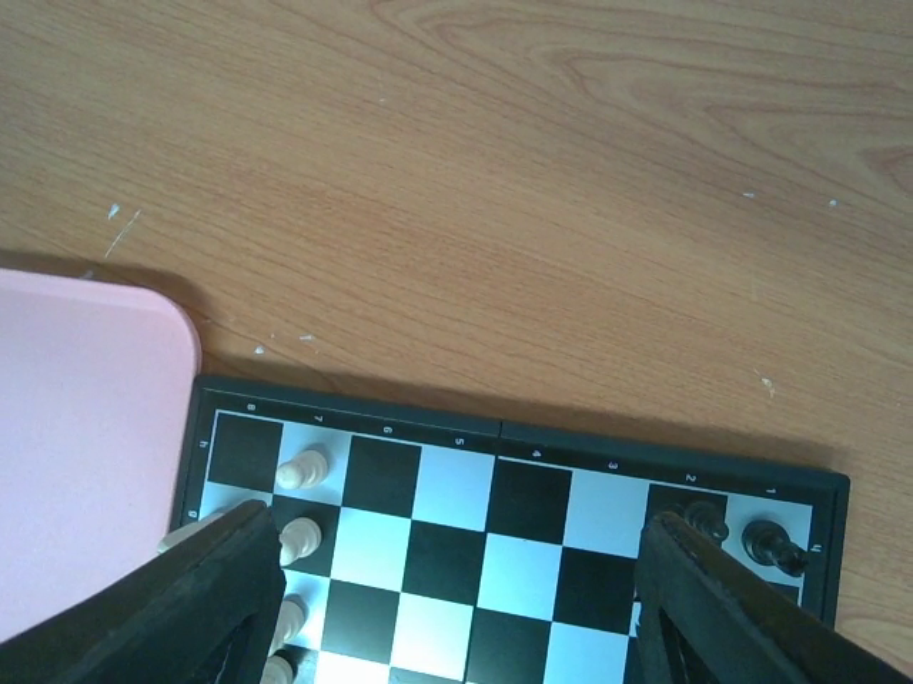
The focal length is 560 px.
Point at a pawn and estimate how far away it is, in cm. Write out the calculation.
Pixel: (300, 537)
Endpoints: (288, 523), (304, 556)
Size in the image = √((304 - 288)² + (556 - 523)²) = 37 px
Actual size ≈ 1.6 cm
Depth = focal length · actual size / size in the image = 560 · 1.6 / 37 = 24.2 cm
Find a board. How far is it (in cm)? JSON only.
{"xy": [474, 559], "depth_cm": 23.6}
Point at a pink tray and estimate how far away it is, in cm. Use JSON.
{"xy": [100, 359], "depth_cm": 27.5}
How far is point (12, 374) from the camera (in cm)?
27.9
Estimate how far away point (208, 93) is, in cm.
27.9
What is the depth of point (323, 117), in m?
0.272
